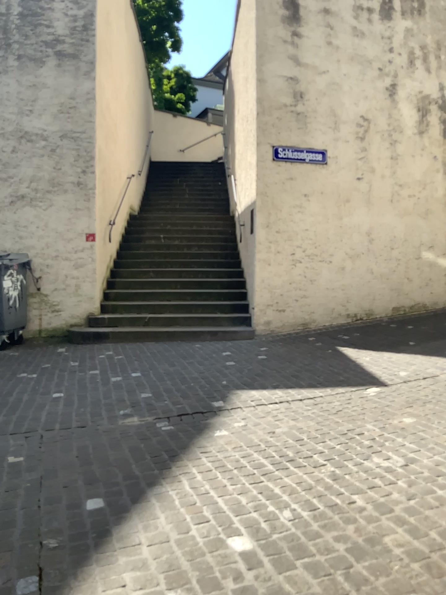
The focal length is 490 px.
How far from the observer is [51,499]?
253cm

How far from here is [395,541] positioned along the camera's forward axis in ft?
6.86

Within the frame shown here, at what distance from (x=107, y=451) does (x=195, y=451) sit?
579 millimetres

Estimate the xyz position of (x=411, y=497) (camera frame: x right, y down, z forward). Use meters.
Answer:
(0.93, 1.00, 2.44)

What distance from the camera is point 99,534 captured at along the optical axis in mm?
2164

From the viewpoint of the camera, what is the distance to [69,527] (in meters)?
2.24

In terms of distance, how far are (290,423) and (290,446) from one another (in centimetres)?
48

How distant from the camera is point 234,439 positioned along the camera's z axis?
3375mm

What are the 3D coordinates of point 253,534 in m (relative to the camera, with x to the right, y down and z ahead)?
(0.13, 1.05, 2.16)

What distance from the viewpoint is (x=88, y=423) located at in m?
3.81

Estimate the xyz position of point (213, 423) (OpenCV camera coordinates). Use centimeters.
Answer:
(-8, 97, 376)

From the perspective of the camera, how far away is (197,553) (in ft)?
6.63

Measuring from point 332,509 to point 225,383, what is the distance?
266 cm

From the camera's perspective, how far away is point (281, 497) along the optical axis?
98.2 inches

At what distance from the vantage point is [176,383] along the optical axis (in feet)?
16.4
